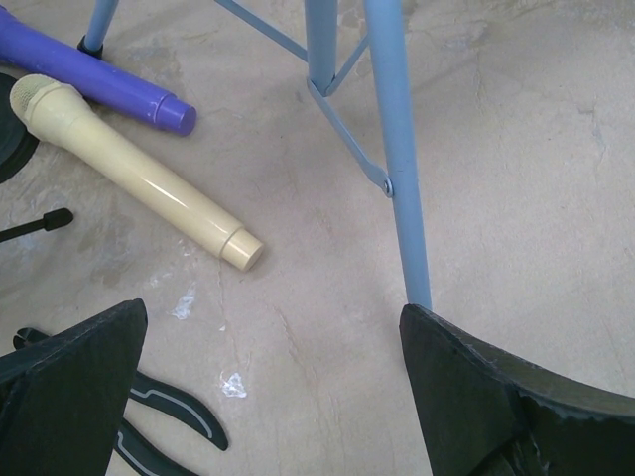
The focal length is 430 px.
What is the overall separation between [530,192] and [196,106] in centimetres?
27.6

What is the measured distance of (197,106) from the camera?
358 millimetres

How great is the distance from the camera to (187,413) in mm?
287

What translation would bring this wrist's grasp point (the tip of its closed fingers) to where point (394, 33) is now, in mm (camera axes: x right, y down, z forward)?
(44, -101, 14)

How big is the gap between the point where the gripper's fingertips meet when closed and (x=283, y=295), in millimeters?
171

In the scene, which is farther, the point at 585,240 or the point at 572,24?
the point at 572,24

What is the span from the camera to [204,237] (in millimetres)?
306

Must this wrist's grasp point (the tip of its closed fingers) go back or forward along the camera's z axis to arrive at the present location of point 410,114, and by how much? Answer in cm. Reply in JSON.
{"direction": "forward", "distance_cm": 3.4}

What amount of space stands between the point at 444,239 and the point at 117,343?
25.8 cm

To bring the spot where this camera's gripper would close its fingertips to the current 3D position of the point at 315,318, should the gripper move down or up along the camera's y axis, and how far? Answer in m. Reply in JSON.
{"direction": "down", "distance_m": 0.034}

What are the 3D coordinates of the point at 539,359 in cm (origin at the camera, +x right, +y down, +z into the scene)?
(15.3, 8.4, 30.3)

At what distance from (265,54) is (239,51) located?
0.077ft

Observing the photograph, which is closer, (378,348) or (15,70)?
(378,348)

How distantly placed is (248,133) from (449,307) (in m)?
0.208

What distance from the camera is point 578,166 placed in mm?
339

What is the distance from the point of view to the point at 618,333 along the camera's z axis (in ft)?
1.007

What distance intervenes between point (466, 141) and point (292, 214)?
0.150 metres

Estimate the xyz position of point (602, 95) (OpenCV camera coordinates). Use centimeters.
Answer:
(22.8, -11.4, 35.4)

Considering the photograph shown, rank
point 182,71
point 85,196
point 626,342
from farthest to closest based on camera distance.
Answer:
point 182,71 > point 85,196 > point 626,342

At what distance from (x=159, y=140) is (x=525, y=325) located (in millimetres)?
317

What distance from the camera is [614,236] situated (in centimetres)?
32.5

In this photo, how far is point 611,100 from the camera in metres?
0.352

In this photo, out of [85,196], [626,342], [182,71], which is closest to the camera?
[626,342]

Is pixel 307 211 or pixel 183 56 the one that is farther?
pixel 183 56

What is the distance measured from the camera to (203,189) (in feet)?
1.112

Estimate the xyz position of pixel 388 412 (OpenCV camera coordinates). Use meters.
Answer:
(0.048, 0.120, 0.296)

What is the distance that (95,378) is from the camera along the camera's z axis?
10.6 cm
